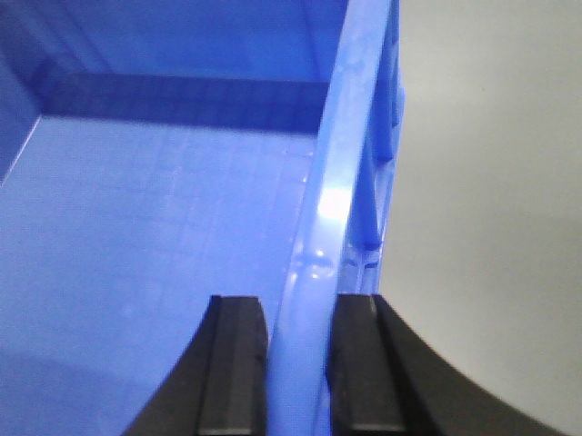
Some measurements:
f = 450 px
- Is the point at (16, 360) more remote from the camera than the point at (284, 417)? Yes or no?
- Yes.
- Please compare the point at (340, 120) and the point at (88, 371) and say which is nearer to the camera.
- The point at (340, 120).
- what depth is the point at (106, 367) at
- About 28.8 centimetres.
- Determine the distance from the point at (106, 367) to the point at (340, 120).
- About 24.7 centimetres.
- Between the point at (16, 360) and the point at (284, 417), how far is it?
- About 27.1 centimetres.
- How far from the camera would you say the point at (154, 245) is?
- About 32.4 centimetres.
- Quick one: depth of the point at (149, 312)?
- About 30.3 centimetres.
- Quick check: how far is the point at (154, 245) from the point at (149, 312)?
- About 4.8 centimetres.
